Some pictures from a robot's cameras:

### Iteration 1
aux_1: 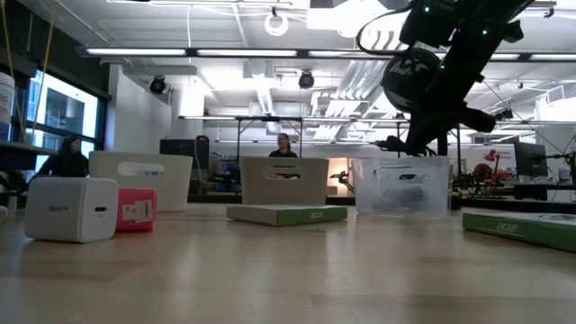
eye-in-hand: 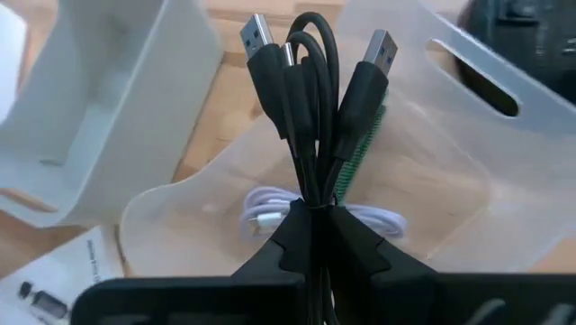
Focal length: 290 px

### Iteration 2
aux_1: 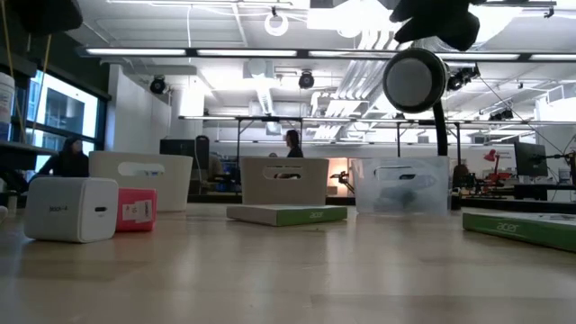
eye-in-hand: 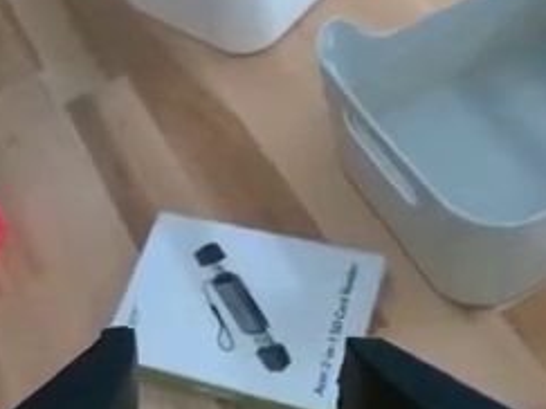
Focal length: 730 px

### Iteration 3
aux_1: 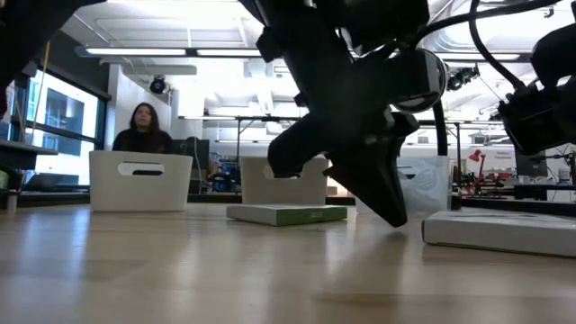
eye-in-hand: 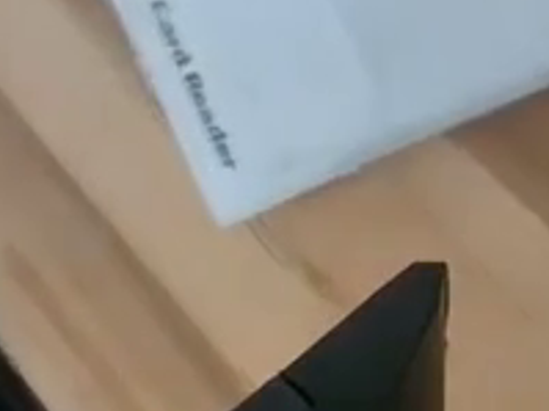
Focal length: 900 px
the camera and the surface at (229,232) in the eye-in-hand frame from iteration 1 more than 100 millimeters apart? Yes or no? yes
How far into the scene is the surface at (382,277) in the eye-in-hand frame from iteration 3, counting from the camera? roughly 157 millimeters
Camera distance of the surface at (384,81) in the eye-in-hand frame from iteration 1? roughly 105 millimeters
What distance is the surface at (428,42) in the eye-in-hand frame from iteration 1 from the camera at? roughly 212 millimeters
